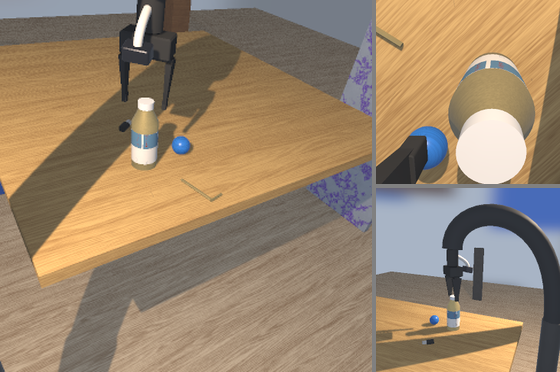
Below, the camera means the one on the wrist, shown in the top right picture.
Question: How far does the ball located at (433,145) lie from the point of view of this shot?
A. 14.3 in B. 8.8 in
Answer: B

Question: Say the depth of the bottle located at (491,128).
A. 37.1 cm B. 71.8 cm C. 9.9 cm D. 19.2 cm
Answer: C

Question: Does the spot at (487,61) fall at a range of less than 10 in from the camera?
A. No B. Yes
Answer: B

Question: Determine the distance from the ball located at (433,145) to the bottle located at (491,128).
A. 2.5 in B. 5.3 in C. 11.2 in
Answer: B

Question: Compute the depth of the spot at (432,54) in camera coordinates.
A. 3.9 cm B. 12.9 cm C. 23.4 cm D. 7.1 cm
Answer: C

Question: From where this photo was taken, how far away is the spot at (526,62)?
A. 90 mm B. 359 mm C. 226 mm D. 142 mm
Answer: C

